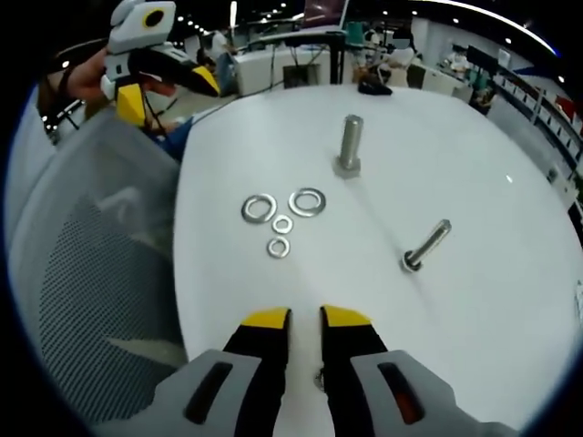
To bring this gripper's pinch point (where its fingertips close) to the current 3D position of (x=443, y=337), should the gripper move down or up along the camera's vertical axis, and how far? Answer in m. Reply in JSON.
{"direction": "down", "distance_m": 0.030}

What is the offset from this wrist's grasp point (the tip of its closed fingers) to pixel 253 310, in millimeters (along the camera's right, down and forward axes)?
(-37, 4, 3)

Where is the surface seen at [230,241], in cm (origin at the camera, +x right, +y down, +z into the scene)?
(-6.1, 1.8, 16.5)

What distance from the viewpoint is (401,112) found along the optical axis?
1.100 ft

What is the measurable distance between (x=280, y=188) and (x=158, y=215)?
168 mm

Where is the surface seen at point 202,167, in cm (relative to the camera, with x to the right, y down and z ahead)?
(-13.2, -7.4, 23.7)

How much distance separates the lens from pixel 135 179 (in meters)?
0.178

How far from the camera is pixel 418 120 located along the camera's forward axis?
31.5cm

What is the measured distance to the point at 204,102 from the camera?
2798mm

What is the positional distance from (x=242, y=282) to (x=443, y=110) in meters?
0.679

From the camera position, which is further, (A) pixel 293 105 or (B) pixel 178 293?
(A) pixel 293 105

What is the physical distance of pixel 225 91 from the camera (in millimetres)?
2795

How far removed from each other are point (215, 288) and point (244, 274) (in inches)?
1.09

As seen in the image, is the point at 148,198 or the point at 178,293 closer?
the point at 178,293

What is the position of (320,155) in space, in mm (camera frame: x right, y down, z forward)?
(28, -84, 233)

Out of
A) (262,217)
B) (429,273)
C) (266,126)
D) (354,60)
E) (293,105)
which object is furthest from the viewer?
(354,60)

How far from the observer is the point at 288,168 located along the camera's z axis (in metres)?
0.219

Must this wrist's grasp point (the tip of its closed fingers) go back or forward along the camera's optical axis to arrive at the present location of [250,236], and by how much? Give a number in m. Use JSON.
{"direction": "forward", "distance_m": 0.042}

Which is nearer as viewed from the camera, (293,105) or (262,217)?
(262,217)

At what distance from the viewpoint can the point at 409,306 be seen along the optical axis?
0.120 m

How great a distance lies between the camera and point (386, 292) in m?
0.130

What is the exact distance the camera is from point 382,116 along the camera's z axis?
0.315m

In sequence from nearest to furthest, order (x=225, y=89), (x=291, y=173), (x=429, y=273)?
(x=429, y=273), (x=291, y=173), (x=225, y=89)

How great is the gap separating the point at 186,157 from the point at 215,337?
26.5cm

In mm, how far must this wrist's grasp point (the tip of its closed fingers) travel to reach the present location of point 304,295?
12

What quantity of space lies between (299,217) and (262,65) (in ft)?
6.850

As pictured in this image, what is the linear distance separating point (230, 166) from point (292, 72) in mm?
2355
